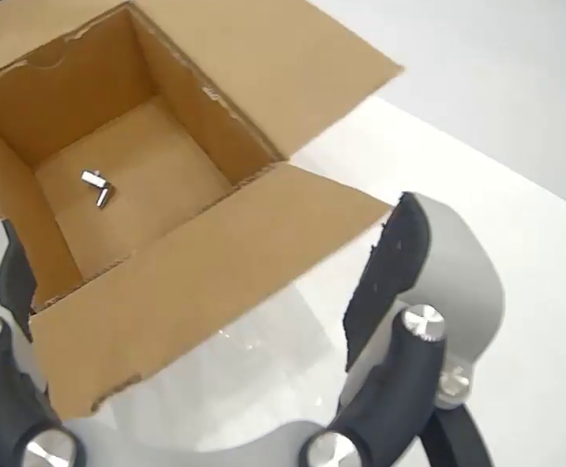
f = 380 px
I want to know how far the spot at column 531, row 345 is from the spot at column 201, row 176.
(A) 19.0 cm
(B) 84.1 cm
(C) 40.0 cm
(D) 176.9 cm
(C)
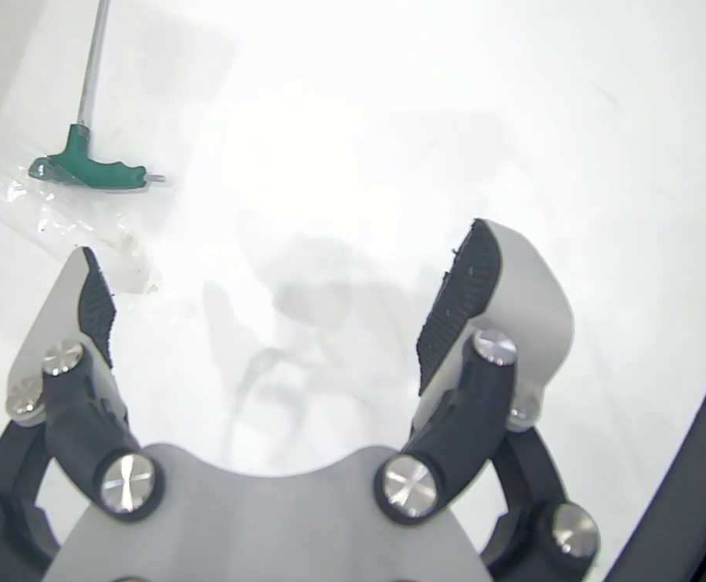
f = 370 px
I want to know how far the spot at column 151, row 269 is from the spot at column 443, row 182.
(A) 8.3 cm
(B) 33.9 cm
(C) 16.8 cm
(C)
